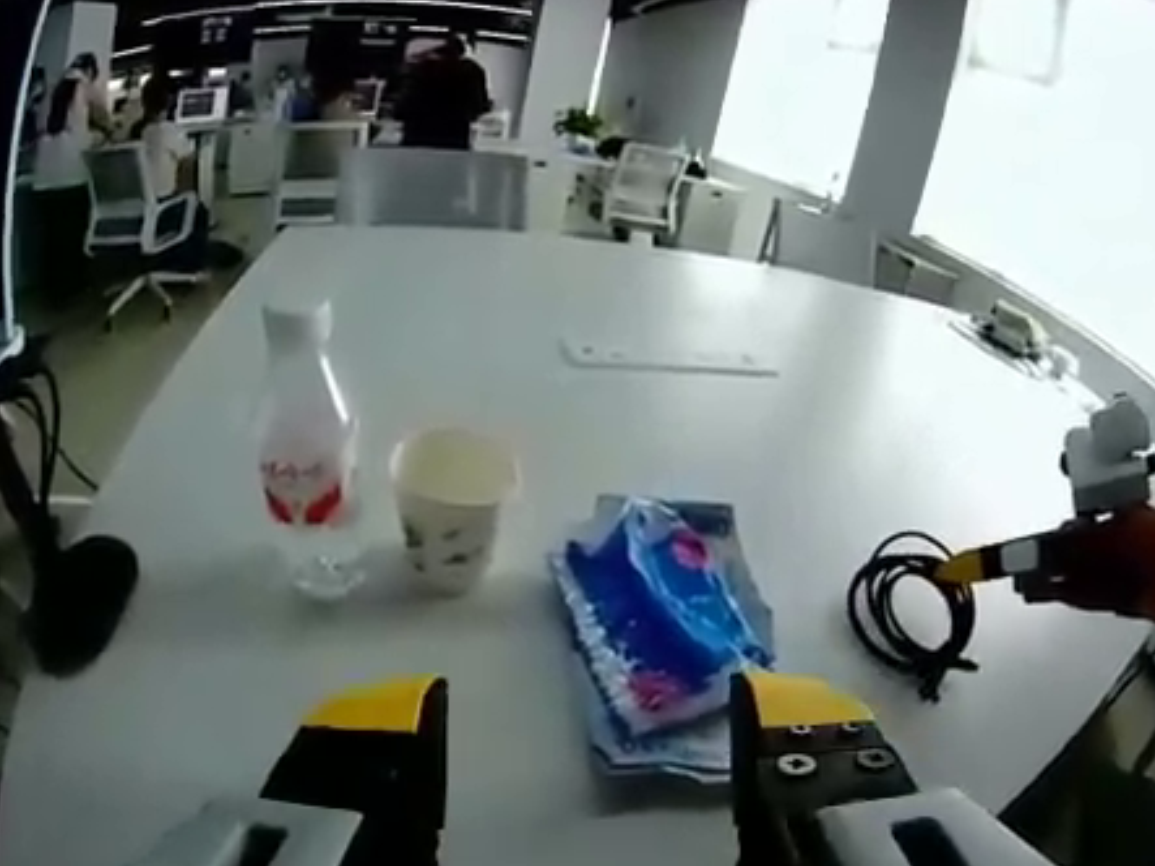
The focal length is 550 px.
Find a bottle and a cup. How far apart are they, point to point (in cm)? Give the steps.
Bottle: pixel (308, 431), depth ≈ 23.4 cm
Cup: pixel (454, 476), depth ≈ 32.2 cm
Offset across the image ≈ 5.7 cm
Depth offset = 32.2 - 23.4 = 8.8 cm
Distance = √(offset across the image² + depth offset²) = √(5.7² + 8.8²) = 10.5 cm
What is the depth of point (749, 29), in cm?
368.4
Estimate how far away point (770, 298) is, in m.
1.035
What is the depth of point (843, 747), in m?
0.079
